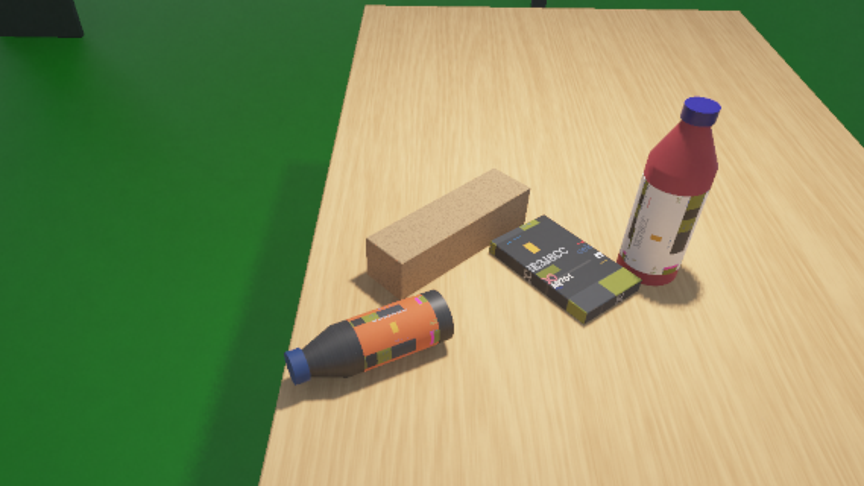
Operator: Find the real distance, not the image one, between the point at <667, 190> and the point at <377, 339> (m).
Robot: 0.297
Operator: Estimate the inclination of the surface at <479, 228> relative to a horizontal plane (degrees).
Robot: 89
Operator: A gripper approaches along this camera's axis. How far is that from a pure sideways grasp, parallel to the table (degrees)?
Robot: 39
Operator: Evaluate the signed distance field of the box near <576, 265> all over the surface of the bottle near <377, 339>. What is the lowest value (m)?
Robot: 0.114
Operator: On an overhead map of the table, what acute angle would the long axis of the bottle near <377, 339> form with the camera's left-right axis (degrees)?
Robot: 29
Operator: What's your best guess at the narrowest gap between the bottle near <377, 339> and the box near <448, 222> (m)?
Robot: 0.029
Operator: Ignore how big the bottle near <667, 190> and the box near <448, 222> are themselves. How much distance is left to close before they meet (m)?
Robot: 0.107
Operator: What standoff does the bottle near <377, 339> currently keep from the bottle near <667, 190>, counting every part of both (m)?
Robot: 0.212
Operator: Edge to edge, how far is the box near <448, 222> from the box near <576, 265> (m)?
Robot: 0.007
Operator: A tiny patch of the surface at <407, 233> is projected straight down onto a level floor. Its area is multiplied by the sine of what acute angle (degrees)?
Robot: 90
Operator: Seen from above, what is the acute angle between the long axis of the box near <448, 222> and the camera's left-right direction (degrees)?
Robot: 44
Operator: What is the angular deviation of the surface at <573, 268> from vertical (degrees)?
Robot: 90
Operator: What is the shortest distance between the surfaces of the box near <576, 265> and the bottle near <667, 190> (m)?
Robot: 0.007
